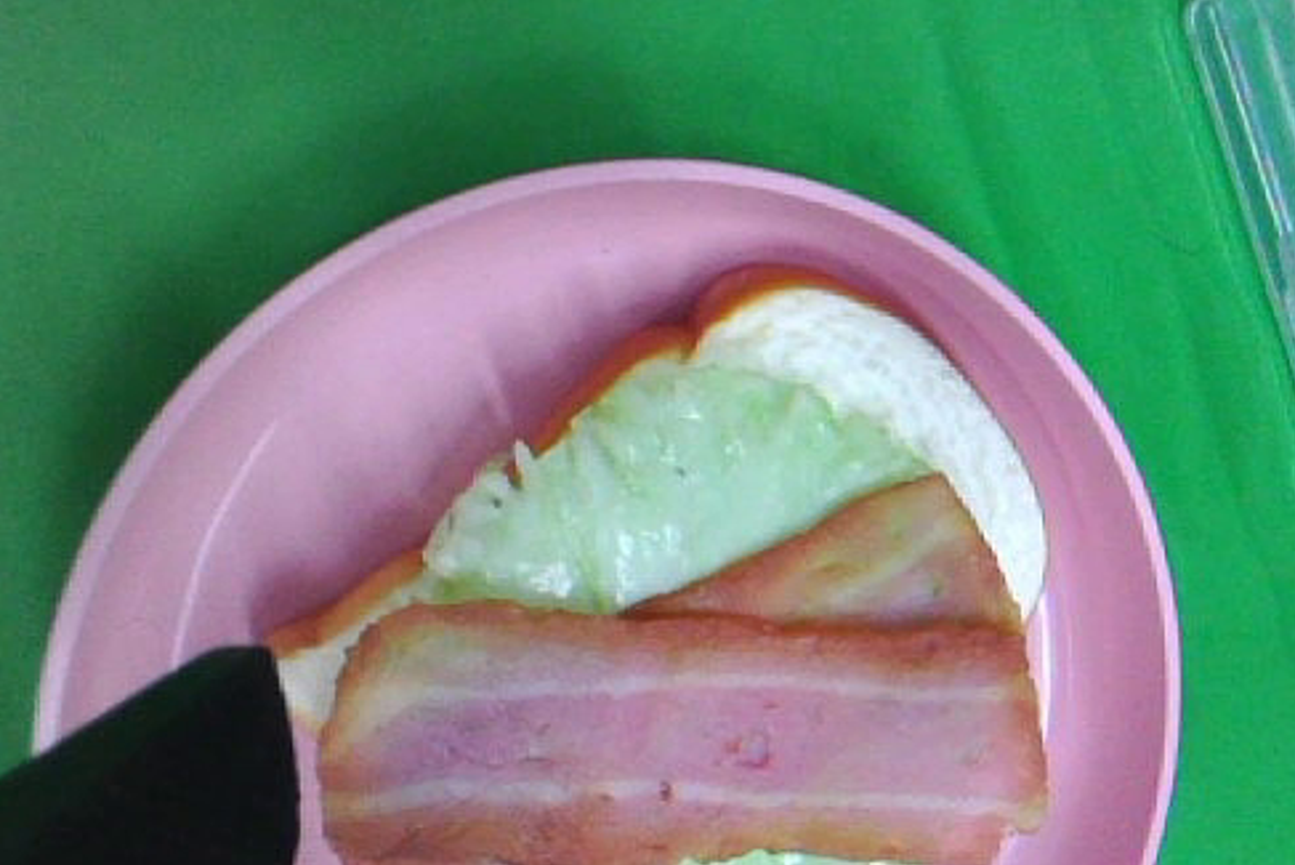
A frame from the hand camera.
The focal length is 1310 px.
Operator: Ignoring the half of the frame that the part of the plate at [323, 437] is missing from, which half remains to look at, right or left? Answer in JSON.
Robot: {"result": "left"}
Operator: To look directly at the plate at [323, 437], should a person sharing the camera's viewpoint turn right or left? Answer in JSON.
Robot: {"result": "left"}
